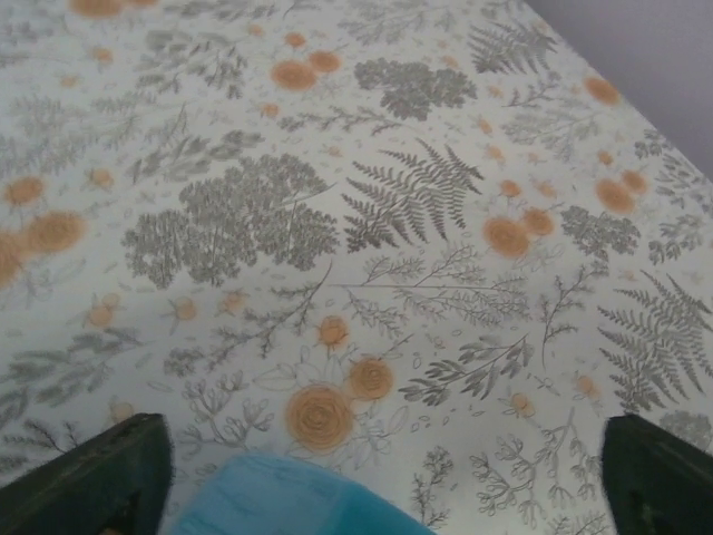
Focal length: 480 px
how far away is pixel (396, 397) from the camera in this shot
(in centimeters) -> 30.4 centimeters.
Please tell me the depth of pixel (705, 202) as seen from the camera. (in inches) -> 19.1 inches.
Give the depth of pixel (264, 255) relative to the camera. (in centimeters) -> 33.5 centimeters.
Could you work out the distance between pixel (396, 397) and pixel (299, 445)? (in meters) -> 0.067 meters.
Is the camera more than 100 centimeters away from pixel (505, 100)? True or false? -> False.
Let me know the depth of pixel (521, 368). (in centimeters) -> 33.5 centimeters.
